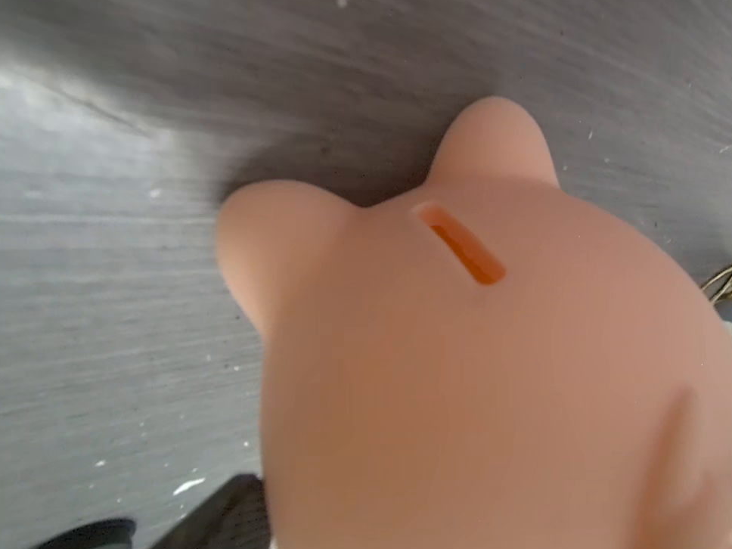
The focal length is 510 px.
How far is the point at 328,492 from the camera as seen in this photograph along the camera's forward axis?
8.7 centimetres

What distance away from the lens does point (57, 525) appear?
0.214 meters

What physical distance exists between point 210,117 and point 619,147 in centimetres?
13.6

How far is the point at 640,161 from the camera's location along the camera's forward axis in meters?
0.181

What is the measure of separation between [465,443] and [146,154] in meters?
0.078

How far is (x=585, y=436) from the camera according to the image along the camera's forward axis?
74 millimetres

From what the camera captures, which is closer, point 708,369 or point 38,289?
point 708,369

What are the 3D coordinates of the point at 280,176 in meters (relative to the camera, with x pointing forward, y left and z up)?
(0.125, 0.018, 0.022)

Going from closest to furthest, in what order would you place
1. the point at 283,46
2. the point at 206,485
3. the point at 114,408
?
the point at 283,46 → the point at 114,408 → the point at 206,485

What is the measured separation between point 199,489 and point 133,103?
181mm

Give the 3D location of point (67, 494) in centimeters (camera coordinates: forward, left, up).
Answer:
(20.0, 8.8, -6.3)

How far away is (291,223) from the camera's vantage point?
0.113 meters

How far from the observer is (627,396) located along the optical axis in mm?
75

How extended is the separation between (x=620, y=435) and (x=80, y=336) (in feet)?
0.406

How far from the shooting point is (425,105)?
0.122 meters

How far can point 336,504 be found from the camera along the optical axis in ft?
0.282

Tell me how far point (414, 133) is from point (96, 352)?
9.3cm

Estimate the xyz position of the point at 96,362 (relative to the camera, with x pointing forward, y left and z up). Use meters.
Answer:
(0.153, 0.064, -0.019)

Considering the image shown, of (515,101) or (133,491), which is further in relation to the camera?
(133,491)

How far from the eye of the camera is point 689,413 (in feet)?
0.246

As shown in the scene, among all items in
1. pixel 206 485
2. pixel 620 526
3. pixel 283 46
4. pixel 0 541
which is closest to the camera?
pixel 620 526

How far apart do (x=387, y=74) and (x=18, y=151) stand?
0.213 feet

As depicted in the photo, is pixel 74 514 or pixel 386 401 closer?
pixel 386 401
